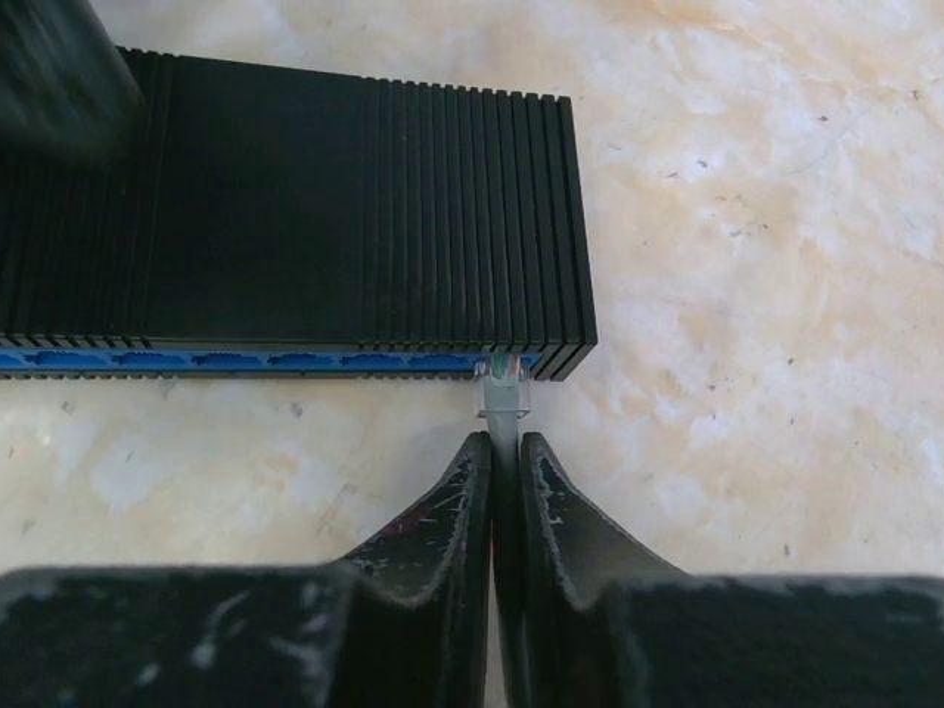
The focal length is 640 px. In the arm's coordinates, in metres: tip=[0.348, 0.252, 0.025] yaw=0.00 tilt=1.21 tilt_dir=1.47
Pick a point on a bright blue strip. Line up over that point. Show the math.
Bright blue strip: at (12, 357)
Spot straight below the gripper: (500, 453)
Offset right in the picture ≈ -0.101 m
Offset up in the picture ≈ 0.010 m
Picture right, in the arm's axes = (cos(yaw), sin(yaw)) = (cos(0.00), sin(0.00)) = (1.000, 0.000)
Picture up, in the arm's axes = (-sin(yaw), cos(yaw)) = (0.000, 1.000)
Move = offset right × picture right + offset up × picture up = -0.101 × (1.000, 0.000) + 0.010 × (0.000, 1.000) = (-0.101, 0.010) m
Target = tip + move = (0.348, 0.252) + (-0.101, 0.010) = (0.247, 0.262) m
Distance to move = √((-0.101)² + 0.010²) = 0.101 m
Already lined up (within 0.02 m)? 0.101 ≥ 0.02, so no
